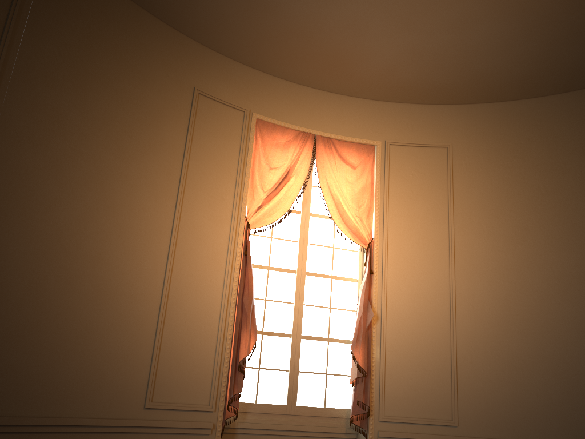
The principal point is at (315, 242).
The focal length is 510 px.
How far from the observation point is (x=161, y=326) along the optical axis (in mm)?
4008

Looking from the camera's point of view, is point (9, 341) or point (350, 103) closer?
point (9, 341)

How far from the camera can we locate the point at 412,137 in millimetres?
5406

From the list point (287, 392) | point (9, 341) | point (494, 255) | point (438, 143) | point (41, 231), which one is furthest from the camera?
point (438, 143)

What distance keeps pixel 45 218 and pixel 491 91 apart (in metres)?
4.30

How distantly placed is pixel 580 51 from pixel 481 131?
114 centimetres

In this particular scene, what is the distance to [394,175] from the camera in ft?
17.3

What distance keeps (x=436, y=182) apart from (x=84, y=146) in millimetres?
3319

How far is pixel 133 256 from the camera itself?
3980 mm

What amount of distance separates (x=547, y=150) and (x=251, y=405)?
3.78 meters

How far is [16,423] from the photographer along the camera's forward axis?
3140 millimetres

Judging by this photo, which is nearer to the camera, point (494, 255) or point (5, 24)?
point (5, 24)

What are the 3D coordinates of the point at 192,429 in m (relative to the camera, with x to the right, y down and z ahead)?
(-0.97, 1.47, 3.98)

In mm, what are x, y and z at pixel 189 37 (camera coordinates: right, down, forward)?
(-1177, -1919, 4734)

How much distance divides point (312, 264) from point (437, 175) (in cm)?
160

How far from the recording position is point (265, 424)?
445 centimetres

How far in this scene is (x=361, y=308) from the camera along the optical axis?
4.73 metres

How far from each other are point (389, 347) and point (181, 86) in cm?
306

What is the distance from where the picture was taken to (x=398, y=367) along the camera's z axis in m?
4.68

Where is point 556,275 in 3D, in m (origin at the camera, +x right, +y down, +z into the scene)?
(2.22, 0.30, 4.69)

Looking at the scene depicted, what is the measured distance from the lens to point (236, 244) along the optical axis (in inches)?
180

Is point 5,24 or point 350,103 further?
point 350,103

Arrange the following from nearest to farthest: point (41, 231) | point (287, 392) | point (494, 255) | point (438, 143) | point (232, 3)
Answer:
point (41, 231) → point (232, 3) → point (287, 392) → point (494, 255) → point (438, 143)
